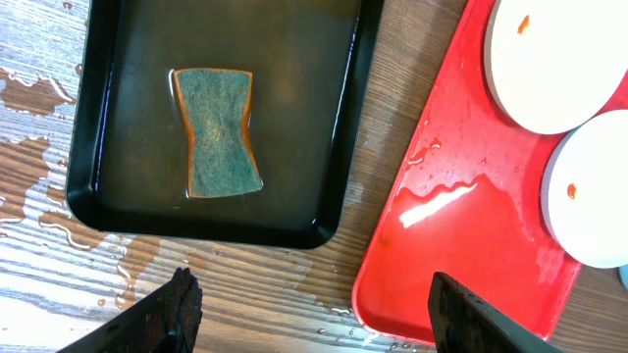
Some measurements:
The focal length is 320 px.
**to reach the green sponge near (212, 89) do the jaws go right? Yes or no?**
No.

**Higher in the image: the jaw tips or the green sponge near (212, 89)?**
The green sponge near (212, 89).

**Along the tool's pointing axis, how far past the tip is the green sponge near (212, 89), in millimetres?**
~156 millimetres.

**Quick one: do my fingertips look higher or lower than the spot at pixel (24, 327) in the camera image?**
Higher.

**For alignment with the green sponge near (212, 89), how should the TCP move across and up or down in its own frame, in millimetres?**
71 millimetres left, then 29 millimetres up.

